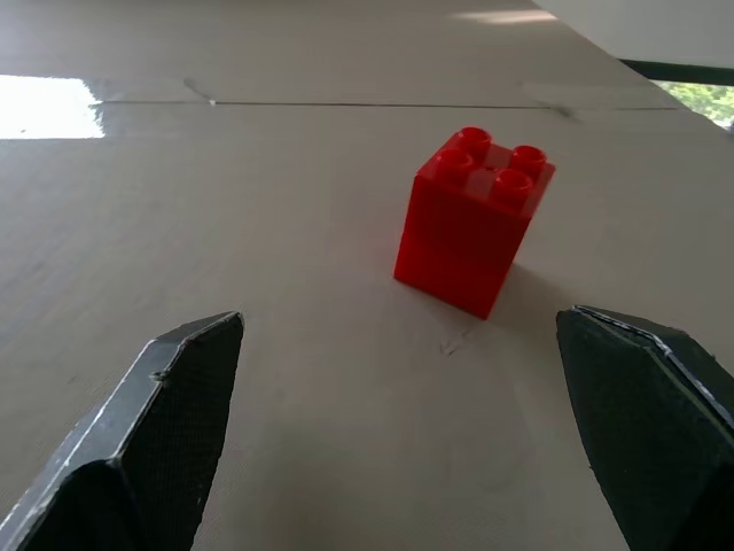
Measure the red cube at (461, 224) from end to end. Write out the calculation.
Real span ≈ 5.2 cm
Opposite edges: (430, 294), (498, 145)
Span in the image = √((498 − 430)² + (294 − 145)²) = 164 px
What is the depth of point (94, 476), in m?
0.055
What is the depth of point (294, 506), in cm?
9.1
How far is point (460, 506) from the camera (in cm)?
10.0
